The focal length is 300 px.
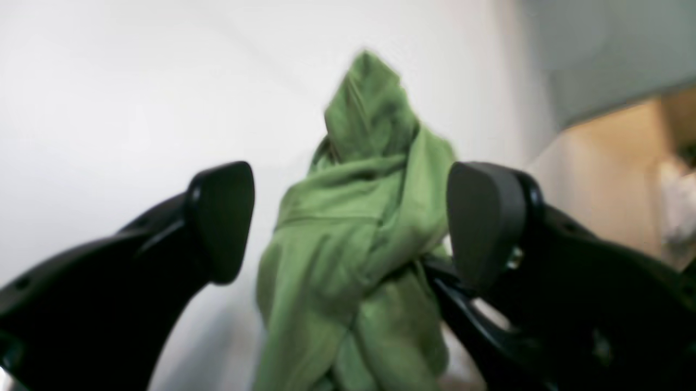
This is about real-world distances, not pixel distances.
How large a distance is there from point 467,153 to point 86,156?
0.356 metres

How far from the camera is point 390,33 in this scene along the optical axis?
334mm

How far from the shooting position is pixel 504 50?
45.3cm

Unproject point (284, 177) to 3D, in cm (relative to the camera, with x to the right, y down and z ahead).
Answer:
(-5.7, -1.8, 24.2)

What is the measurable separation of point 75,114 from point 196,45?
0.309ft

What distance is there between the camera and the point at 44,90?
0.174 metres

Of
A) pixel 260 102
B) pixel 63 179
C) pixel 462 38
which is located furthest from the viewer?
pixel 462 38

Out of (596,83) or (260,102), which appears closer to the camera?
(260,102)

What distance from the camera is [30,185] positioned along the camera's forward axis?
0.167 metres

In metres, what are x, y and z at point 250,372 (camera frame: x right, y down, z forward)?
(-0.072, 0.121, 0.204)

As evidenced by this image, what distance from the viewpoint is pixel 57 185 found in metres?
0.174

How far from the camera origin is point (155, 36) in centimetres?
21.0

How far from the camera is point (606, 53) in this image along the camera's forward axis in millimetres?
481

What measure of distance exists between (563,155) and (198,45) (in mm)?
536

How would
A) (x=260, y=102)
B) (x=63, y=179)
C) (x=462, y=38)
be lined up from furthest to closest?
(x=462, y=38) > (x=260, y=102) > (x=63, y=179)

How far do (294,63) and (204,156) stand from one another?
11.6 cm

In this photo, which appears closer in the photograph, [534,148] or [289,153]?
[289,153]

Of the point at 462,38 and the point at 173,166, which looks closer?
the point at 173,166

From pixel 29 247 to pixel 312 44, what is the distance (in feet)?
0.829

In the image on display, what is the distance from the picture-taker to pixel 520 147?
16.58 inches

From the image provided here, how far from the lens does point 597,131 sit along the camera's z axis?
0.575m

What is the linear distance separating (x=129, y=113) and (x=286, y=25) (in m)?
0.150

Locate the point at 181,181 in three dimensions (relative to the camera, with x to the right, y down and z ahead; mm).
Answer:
(-122, -12, 208)
